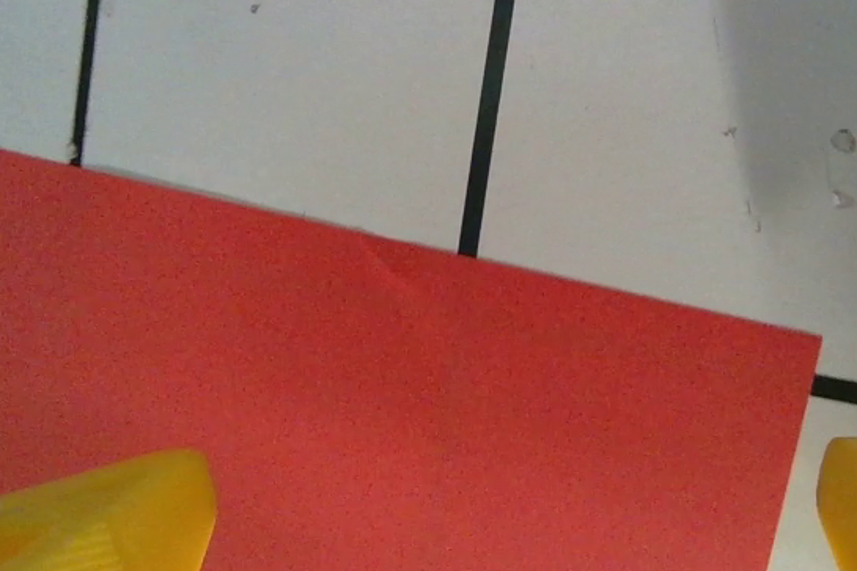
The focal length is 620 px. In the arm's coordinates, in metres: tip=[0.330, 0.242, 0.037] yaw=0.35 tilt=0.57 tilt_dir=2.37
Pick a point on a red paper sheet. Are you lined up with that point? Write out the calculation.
Red paper sheet: at (439, 434)
Spot straight below the gripper: (544, 437)
Error right in the picture ≈ -0.022 m
Error up in the picture ≈ -0.001 m
Picture right, in the arm's axes = (cos(yaw), sin(yaw)) = (cos(0.35), sin(0.35)) = (0.939, 0.343)
Picture up, in the arm's axes = (-sin(yaw), cos(yaw)) = (-0.343, 0.939)
Move = error right × picture right + error up × picture up = -0.022 × (0.939, 0.343) + (-0.001) × (-0.343, 0.939) = (-0.020, -0.008) m
Goal = tip + move = (0.330, 0.242) + (-0.020, -0.008) = (0.310, 0.234) m
Length of the move = √((-0.020)² + (-0.008)²) = 0.022 m
Lined up (within 0.02 m)? 0.022 ≥ 0.02, so no
